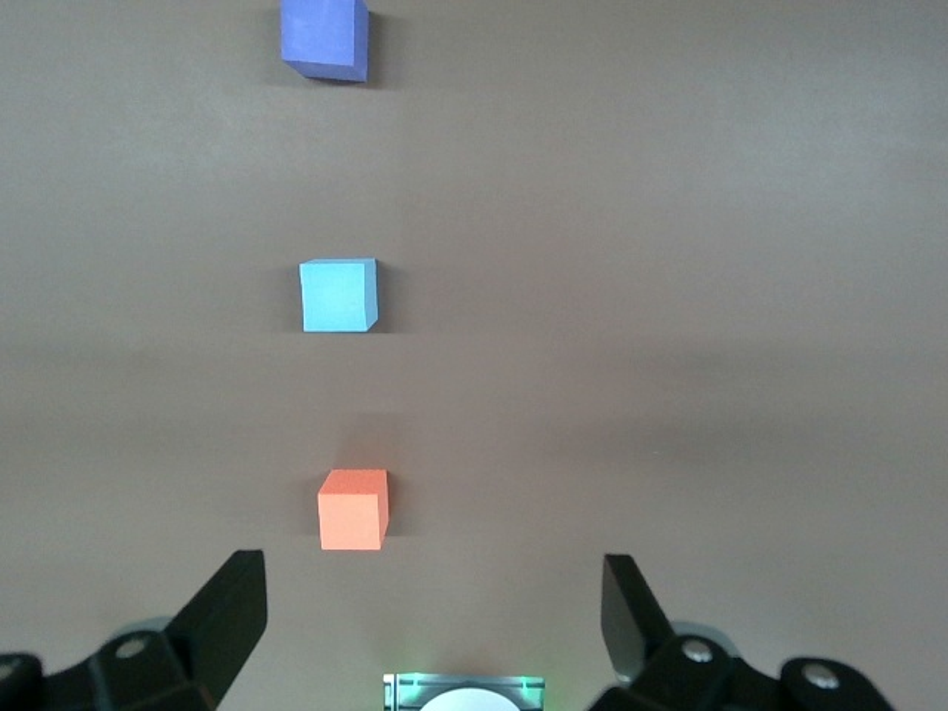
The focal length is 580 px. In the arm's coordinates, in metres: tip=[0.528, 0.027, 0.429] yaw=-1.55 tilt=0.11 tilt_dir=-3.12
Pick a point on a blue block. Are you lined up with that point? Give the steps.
Blue block: pixel (339, 294)
Where the gripper would land: (462, 321)
Offset right in the image ≈ -0.108 m
Offset up in the image ≈ 0.037 m
Image right, in the arm's axes = (cos(yaw), sin(yaw)) = (cos(-1.55), sin(-1.55)) = (0.021, -1.000)
Image up, in the arm's axes = (-sin(yaw), cos(yaw)) = (1.000, 0.021)
Move = offset right × image right + offset up × image up = -0.108 × (0.021, -1.000) + 0.037 × (1.000, 0.021) = (0.035, 0.109) m
Goal = tip + move = (0.528, 0.027) + (0.035, 0.109) = (0.563, 0.136) m
Length of the move = √(0.035² + 0.109²) = 0.114 m
Lined up (within 0.02 m)? 0.114 ≥ 0.02, so no
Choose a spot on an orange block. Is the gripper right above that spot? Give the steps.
Orange block: pixel (351, 508)
Where the gripper would land: (462, 321)
Offset right in the image ≈ -0.114 m
Offset up in the image ≈ -0.179 m
Image right, in the arm's axes = (cos(yaw), sin(yaw)) = (cos(-1.55), sin(-1.55)) = (0.021, -1.000)
Image up, in the arm's axes = (-sin(yaw), cos(yaw)) = (1.000, 0.021)
Move = offset right × image right + offset up × image up = -0.114 × (0.021, -1.000) + (-0.179) × (1.000, 0.021) = (-0.181, 0.110) m
Goal = tip + move = (0.528, 0.027) + (-0.181, 0.110) = (0.347, 0.137) m
Length of the move = √((-0.181)² + 0.110²) = 0.212 m
Lined up (within 0.02 m)? 0.212 ≥ 0.02, so no
